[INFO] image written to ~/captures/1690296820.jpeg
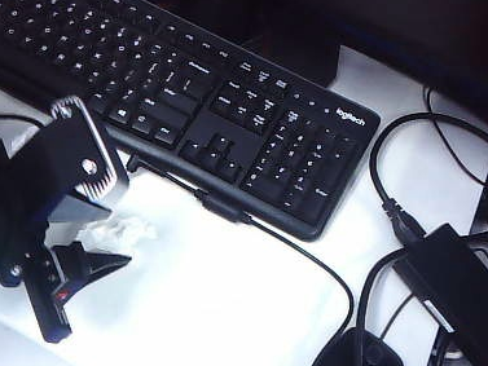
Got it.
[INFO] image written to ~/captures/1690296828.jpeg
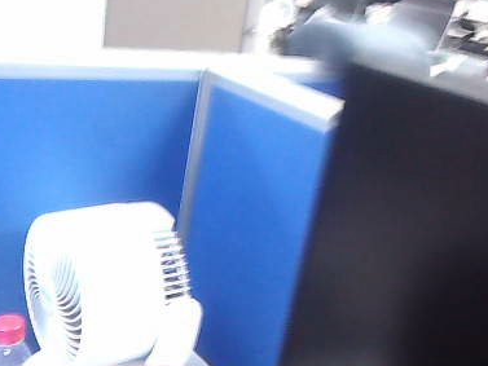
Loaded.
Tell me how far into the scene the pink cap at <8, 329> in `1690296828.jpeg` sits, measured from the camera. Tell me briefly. Somewhere near 23 inches.
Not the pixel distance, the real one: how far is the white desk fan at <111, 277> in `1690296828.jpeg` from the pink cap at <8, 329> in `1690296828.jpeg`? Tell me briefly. The distance is about 5 inches.
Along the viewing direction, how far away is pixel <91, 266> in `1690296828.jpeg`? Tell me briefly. Roughly 26 inches from the viewpoint.
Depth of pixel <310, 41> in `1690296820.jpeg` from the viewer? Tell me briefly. Somewhere near 26 inches.
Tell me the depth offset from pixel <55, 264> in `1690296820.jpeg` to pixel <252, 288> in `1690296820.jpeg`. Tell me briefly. 5 inches farther.
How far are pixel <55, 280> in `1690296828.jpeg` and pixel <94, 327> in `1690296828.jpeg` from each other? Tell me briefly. Looks like 4 inches.
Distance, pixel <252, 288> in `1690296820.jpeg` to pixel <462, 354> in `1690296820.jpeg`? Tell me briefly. Roughly 8 inches in a straight line.
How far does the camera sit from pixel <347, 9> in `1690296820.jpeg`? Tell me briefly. Depth: 19 inches.
